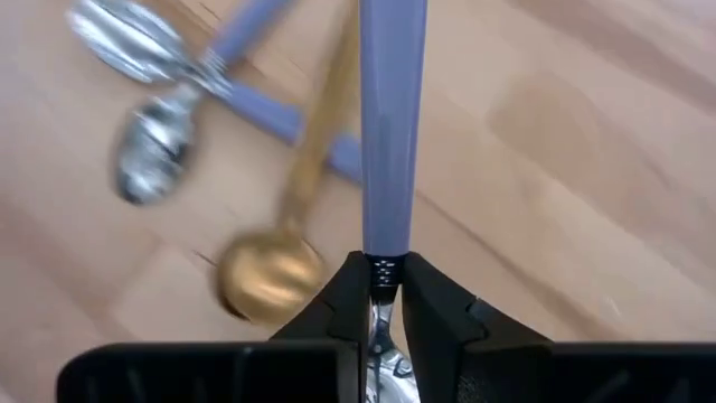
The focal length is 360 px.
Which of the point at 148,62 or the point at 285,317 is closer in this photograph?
the point at 285,317

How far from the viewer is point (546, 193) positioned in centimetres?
17.3

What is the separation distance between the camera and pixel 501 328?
0.207 feet

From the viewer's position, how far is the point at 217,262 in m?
0.17

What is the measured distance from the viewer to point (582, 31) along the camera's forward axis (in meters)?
0.19

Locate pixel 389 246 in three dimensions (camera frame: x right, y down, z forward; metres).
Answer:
(0.009, 0.012, 0.097)

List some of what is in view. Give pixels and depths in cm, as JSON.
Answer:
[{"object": "gold spoon", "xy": [270, 269], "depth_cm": 14.7}, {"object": "lilac handle", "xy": [392, 124], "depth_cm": 8.4}]

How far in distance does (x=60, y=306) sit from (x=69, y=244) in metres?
0.03

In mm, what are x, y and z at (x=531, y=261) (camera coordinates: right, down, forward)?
(82, 27, 168)

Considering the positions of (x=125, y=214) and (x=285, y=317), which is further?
(x=125, y=214)

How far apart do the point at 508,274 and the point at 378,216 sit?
0.10m

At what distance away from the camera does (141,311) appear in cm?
16.4

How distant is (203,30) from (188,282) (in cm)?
12.6

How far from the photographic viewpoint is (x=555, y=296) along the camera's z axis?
0.17 meters

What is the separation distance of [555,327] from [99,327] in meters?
0.21

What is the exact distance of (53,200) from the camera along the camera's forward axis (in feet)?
0.56

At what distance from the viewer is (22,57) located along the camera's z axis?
183mm
